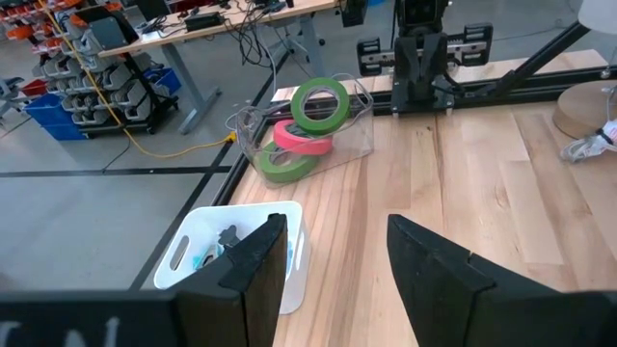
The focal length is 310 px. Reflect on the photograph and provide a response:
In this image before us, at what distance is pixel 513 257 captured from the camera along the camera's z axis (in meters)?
0.397

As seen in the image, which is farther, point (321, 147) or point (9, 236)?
point (9, 236)

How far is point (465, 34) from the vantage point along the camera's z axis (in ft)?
1.400

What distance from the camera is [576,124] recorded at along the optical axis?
49.6cm

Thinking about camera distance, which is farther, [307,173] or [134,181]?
[134,181]

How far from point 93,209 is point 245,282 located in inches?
105.45

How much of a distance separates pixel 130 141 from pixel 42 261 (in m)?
1.268

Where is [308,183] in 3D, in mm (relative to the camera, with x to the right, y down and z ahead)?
(-6, 14, 598)

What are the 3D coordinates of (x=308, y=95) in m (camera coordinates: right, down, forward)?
(-0.006, -0.167, 0.649)

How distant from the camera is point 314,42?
8.384 feet

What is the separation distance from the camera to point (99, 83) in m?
2.535

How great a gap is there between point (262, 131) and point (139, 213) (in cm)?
170.1

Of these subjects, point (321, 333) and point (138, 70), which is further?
point (138, 70)

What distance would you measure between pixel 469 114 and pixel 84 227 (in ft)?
7.984

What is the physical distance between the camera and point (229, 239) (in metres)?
0.482

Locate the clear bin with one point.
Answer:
(352, 140)

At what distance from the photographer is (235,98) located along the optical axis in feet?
9.802

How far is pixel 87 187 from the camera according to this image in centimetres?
247.7
